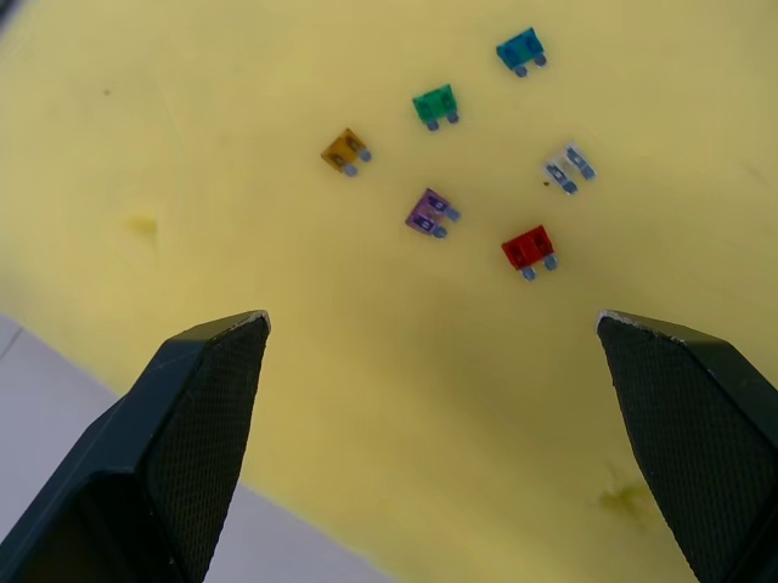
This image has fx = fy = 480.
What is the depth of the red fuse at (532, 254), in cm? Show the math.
Physical span ≈ 1.7 cm
Opposite edges: (513, 264), (551, 245)
Span in the image = √((551 − 513)² + (264 − 245)²) = 42 px
Depth = focal length × physical span ÷ span in the image = 480 × 1.7 ÷ 42 = 19.4 cm
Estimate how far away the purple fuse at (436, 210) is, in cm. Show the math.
Physical span ≈ 1.8 cm
Opposite edges: (422, 232), (445, 199)
Span in the image = √((445 − 422)² + (232 − 199)²) = 40 px
Depth = focal length × physical span ÷ span in the image = 480 × 1.8 ÷ 40 = 21.6 cm
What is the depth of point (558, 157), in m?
0.20
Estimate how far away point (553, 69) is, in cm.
21.3
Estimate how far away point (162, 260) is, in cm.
23.7
